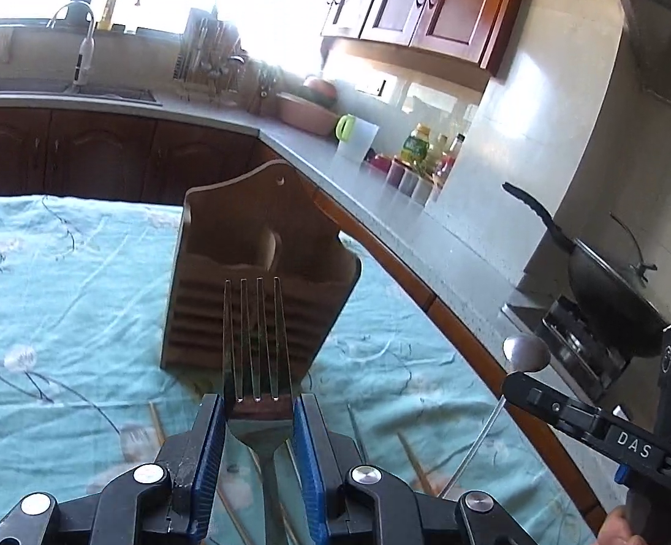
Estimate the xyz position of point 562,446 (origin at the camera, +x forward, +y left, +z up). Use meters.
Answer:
(0.423, -0.336, -0.226)

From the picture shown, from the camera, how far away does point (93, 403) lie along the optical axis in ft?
0.77

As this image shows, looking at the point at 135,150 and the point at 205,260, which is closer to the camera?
the point at 205,260

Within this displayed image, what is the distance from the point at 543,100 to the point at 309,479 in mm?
1008

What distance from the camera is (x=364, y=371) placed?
0.42 meters

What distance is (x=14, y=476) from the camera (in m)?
0.15

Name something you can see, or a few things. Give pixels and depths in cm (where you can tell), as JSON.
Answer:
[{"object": "slatted wooden holder", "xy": [256, 268]}, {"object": "fork", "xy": [257, 335], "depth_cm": 15.1}]

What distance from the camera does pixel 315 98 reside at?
1653mm

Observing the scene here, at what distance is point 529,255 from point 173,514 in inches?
36.06

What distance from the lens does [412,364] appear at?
47.6cm

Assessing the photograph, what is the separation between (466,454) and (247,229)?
0.33m

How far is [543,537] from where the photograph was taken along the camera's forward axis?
29.9 cm

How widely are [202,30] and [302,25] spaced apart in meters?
0.56

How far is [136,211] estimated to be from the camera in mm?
504

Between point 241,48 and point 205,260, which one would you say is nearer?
point 205,260

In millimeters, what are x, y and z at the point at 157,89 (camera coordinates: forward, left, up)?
(1396, 734, 835)

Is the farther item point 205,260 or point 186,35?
point 186,35

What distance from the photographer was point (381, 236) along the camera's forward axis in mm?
767
